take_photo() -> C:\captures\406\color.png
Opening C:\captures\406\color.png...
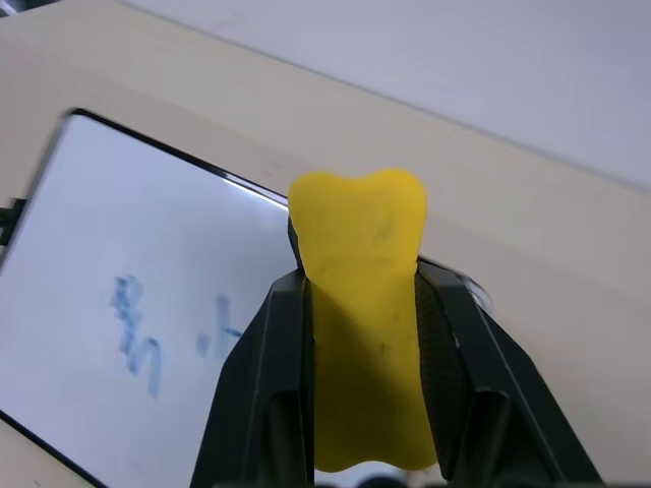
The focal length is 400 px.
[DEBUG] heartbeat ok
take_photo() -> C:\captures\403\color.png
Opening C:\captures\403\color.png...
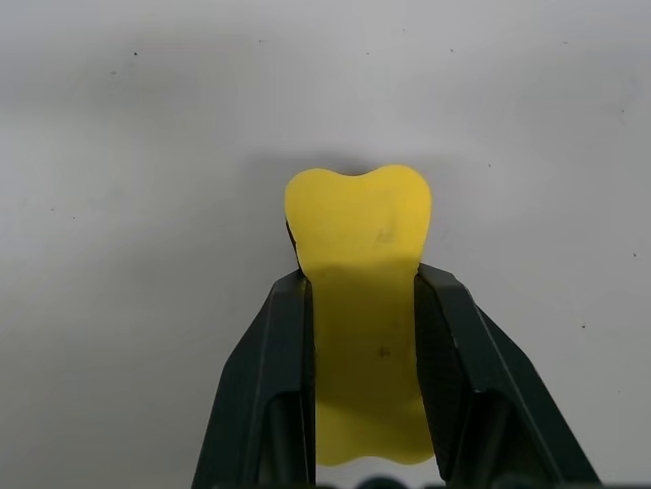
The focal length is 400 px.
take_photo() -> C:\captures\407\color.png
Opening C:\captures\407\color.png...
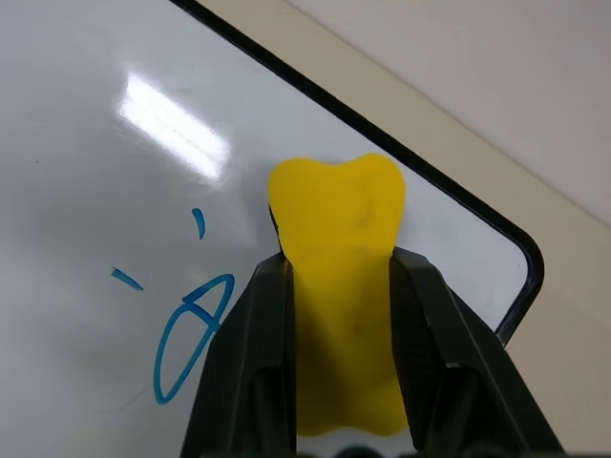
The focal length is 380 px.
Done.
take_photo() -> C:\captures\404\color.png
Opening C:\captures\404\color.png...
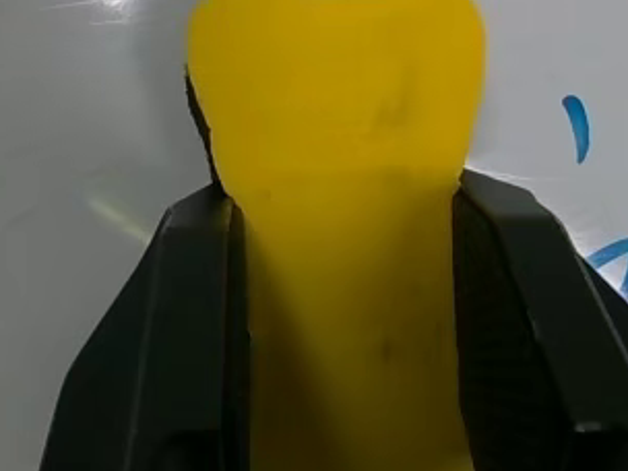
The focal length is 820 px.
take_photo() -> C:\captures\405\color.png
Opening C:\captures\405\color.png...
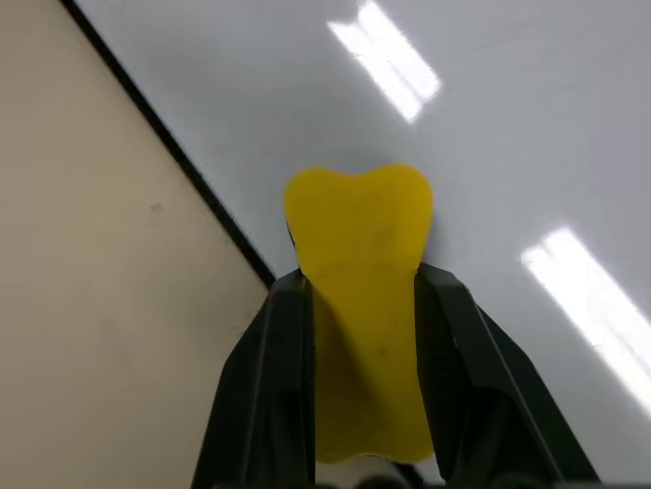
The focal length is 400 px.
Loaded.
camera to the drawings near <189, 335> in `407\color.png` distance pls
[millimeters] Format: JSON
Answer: {"result_mm": 110}
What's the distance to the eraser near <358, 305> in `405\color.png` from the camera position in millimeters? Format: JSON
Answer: {"result_mm": 89}
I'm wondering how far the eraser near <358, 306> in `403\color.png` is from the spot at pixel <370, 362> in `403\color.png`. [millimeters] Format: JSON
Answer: {"result_mm": 12}
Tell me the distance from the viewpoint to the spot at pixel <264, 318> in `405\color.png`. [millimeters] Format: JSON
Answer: {"result_mm": 75}
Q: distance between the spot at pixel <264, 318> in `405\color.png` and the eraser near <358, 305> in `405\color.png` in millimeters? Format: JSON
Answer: {"result_mm": 23}
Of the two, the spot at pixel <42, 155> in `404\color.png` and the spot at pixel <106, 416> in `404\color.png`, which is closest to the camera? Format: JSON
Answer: {"result": "spot at pixel <106, 416> in `404\\color.png`"}
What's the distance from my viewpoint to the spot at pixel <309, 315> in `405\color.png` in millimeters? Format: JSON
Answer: {"result_mm": 79}
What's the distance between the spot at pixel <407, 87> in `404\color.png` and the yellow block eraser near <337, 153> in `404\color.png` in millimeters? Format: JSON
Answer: {"result_mm": 11}
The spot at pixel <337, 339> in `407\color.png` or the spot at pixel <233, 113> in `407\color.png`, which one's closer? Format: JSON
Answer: {"result": "spot at pixel <337, 339> in `407\\color.png`"}
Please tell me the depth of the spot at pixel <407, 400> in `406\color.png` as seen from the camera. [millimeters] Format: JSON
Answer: {"result_mm": 87}
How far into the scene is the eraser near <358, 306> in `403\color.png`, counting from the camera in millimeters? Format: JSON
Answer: {"result_mm": 87}
